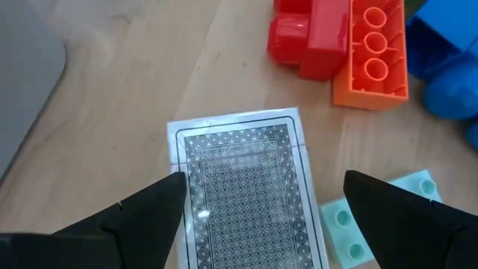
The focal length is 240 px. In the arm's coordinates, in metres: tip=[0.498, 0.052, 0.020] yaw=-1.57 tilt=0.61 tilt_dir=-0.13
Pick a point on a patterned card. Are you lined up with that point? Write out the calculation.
Patterned card: at (243, 186)
Going straight down, the gripper lands at: (263, 179)
Gap right in the image ~ -0.010 m
Gap up in the image ~ -0.003 m
Image right, in the arm's axes = (cos(yaw), sin(yaw)) = (cos(-1.57), sin(-1.57)) = (0.001, -1.000)
Image up, in the arm's axes = (-sin(yaw), cos(yaw)) = (1.000, 0.001)
Move = gap right * image right + gap up * image up = -0.010 * (0.001, -1.000) + (-0.003) * (1.000, 0.001) = (-0.003, 0.010) m
New position = tip + move = (0.498, 0.052) + (-0.003, 0.010) = (0.495, 0.062) m
Distance to move = sqrt((-0.003)**2 + 0.010**2) = 0.010 m
Lined up (within 0.02 m)? 0.010 < 0.02, so yes
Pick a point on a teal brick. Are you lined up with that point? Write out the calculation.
Teal brick: at (343, 223)
Going straight down, the gripper lands at: (263, 179)
Gap right in the image ~ 0.037 m
Gap up in the image ~ -0.020 m
Image right, in the arm's axes = (cos(yaw), sin(yaw)) = (cos(-1.57), sin(-1.57)) = (0.001, -1.000)
Image up, in the arm's axes = (-sin(yaw), cos(yaw)) = (1.000, 0.001)
Move = gap right * image right + gap up * image up = 0.037 * (0.001, -1.000) + (-0.020) * (1.000, 0.001) = (-0.020, -0.037) m
New position = tip + move = (0.498, 0.052) + (-0.020, -0.037) = (0.478, 0.015) m
Distance to move = sqrt((-0.020)**2 + (-0.037)**2) = 0.042 m
Lined up (within 0.02 m)? 0.042 >= 0.02, so no
